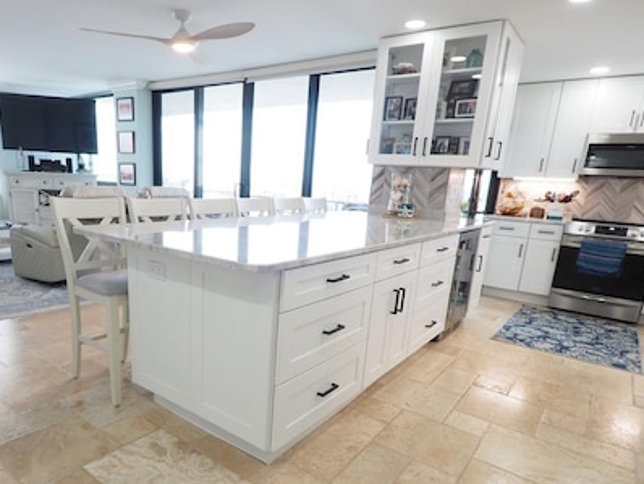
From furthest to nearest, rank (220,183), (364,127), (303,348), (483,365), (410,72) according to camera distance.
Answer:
(220,183), (364,127), (410,72), (483,365), (303,348)

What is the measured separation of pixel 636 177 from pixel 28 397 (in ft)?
18.1

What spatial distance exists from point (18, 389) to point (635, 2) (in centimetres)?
433

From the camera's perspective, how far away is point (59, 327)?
3.00m

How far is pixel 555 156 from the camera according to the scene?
5.10m

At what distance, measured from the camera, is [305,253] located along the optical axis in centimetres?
171

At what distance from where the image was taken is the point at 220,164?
6333mm

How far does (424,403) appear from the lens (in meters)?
2.46

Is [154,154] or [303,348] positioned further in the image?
[154,154]

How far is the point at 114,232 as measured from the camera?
198 cm

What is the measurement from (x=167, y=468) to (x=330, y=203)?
402 centimetres

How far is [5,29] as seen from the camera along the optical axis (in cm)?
418

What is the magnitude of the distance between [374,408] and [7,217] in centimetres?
761

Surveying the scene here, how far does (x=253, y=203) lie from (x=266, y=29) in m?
1.64

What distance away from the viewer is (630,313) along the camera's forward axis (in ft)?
14.6

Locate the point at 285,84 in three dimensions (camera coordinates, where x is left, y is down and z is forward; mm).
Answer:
(509, -1920, 5660)

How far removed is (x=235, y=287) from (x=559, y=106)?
4695 mm

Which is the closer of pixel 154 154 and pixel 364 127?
pixel 364 127

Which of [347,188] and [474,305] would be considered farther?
[347,188]

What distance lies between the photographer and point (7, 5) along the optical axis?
3533 mm

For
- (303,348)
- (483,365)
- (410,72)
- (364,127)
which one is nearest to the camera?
(303,348)

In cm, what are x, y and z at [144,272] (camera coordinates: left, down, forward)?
(84, 15, 193)

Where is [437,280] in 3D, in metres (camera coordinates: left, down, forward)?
(-0.78, 0.29, 3.15)
